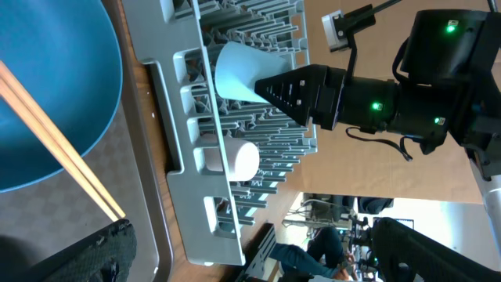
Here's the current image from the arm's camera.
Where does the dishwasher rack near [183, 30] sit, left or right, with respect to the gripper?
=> left
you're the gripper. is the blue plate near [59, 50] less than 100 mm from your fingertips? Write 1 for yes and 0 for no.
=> 0
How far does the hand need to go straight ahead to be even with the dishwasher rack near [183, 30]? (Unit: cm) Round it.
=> 24
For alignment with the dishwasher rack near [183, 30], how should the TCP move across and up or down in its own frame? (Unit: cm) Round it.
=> 8 to the left, then 6 up
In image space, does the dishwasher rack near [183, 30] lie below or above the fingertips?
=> above
